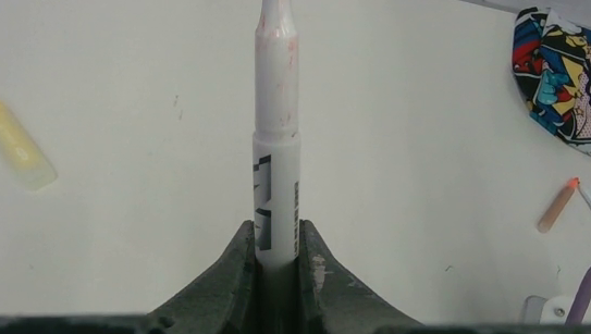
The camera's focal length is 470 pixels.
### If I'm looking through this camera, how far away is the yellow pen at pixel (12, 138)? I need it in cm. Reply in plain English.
The camera sees the yellow pen at pixel (12, 138) at a depth of 37.1 centimetres.

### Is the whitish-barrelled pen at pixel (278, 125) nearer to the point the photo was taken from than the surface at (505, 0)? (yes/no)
yes

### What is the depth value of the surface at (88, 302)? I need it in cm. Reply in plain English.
Measured from the camera, the surface at (88, 302) is 34.4 centimetres away.

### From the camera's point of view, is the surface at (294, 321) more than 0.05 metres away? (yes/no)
yes

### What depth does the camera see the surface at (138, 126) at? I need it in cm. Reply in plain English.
The estimated depth of the surface at (138, 126) from the camera is 42.4 centimetres.

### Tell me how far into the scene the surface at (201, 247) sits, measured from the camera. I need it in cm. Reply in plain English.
The distance between the lens and the surface at (201, 247) is 39.0 centimetres.

